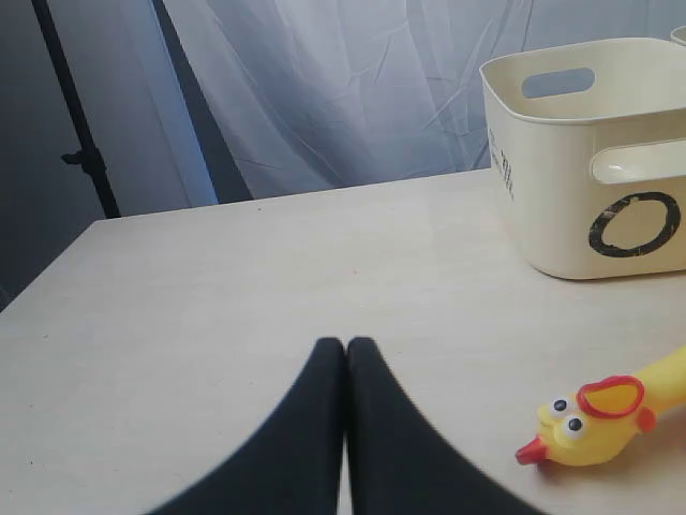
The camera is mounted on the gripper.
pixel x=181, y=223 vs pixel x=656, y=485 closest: Pixel x=656, y=485
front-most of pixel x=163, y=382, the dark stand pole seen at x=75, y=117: Pixel x=163, y=382
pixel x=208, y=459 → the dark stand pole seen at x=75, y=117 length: 632 mm
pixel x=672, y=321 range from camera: 387 mm
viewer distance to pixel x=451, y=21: 745 mm
